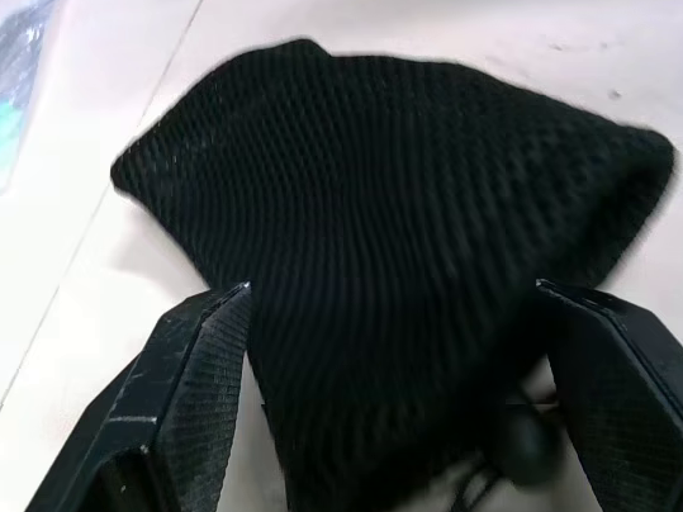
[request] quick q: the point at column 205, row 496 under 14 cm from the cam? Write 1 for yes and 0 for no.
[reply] 1
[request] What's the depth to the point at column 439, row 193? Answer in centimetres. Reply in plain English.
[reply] Its depth is about 9.9 cm.
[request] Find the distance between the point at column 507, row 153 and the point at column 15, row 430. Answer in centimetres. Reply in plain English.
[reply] ~18.1 cm
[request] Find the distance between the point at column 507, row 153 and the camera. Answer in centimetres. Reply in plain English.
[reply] It's about 9.5 cm away.
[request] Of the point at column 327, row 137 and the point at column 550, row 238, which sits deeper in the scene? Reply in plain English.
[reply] It's the point at column 327, row 137.
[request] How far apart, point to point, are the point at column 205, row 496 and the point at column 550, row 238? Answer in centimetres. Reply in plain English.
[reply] roughly 6.9 cm
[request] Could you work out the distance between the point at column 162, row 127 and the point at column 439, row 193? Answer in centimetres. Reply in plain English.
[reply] I get 13.4 cm.
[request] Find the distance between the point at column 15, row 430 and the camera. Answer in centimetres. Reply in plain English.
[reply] Approximately 17.0 cm.
